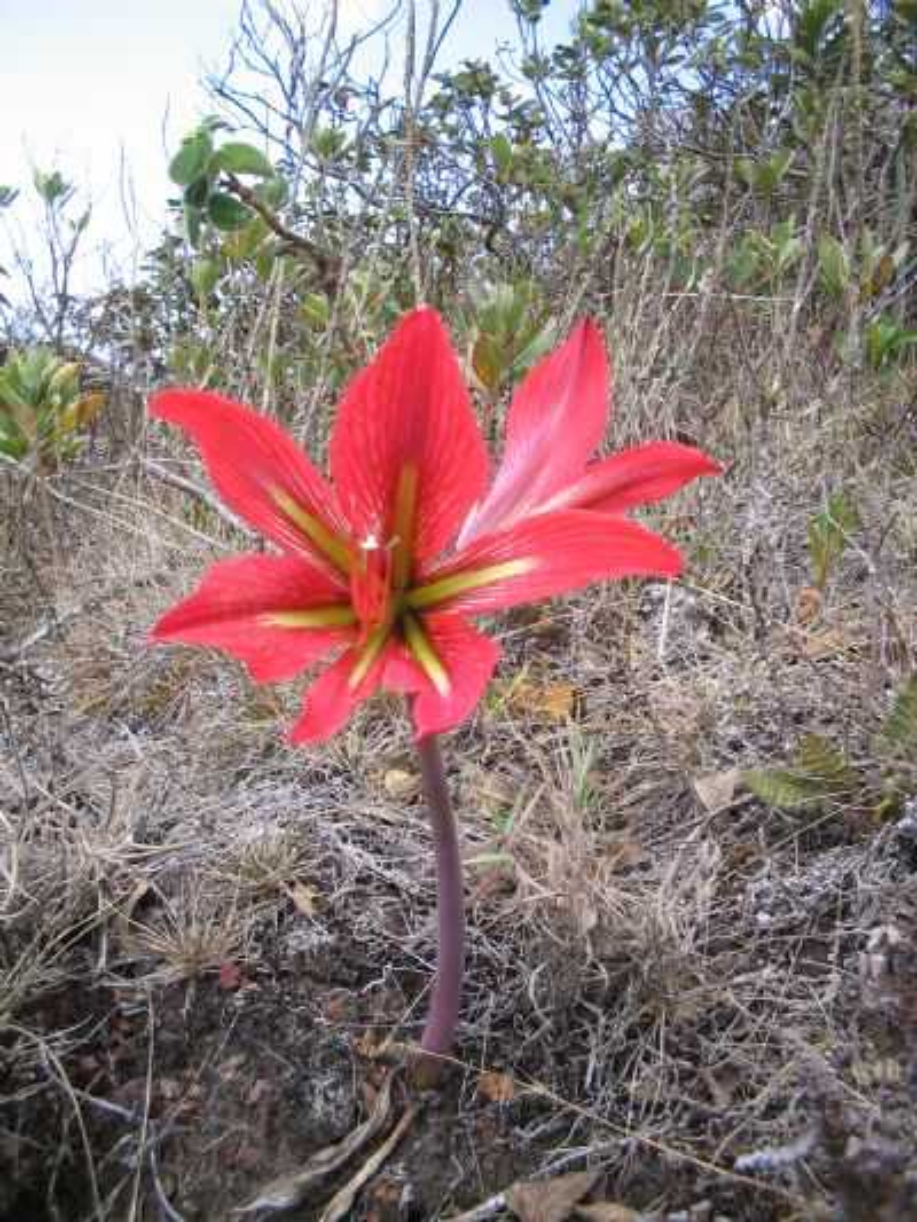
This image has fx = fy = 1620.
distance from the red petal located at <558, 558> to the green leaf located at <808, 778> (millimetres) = 365
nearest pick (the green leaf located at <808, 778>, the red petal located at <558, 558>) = red petal
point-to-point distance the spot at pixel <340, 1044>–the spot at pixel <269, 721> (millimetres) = 308
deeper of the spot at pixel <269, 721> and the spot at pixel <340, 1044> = spot at pixel <269, 721>
